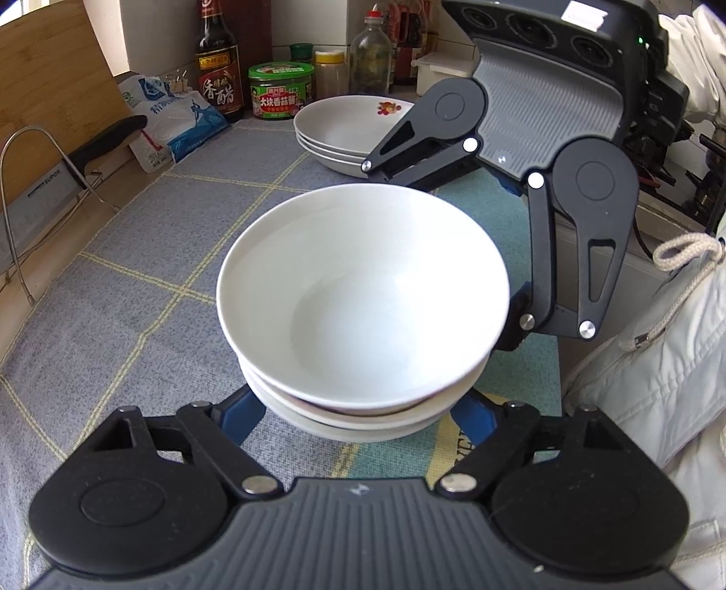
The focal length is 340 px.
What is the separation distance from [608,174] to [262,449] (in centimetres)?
21.2

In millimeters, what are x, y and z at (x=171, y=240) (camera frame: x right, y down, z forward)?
(-168, -58, 266)

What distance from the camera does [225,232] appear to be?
27.3 cm

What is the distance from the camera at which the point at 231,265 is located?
12.3cm

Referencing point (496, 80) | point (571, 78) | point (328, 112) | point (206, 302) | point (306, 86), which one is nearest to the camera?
point (571, 78)

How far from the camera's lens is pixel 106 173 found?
14.04 inches

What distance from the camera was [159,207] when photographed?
30.0 cm

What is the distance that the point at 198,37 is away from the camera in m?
0.337

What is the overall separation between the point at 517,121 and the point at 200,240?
0.836ft

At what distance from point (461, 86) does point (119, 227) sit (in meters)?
0.333

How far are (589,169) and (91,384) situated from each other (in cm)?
30.9

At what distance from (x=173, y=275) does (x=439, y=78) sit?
57.2 centimetres

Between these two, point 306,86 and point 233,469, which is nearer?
point 233,469

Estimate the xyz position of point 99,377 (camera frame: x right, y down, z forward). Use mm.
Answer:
(-178, 50, 177)

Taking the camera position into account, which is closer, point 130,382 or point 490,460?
point 490,460

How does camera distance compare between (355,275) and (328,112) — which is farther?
(328,112)

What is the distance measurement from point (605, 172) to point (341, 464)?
0.609 ft

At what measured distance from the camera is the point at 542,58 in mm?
102

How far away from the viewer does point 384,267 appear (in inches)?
6.38

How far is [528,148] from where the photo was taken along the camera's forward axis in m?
0.128

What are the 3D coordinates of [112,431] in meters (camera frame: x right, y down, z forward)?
(-0.069, 0.035, 0.071)

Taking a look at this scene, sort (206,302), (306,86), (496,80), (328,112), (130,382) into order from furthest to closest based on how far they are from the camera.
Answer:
(306,86) → (328,112) → (206,302) → (130,382) → (496,80)

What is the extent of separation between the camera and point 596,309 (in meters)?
0.113
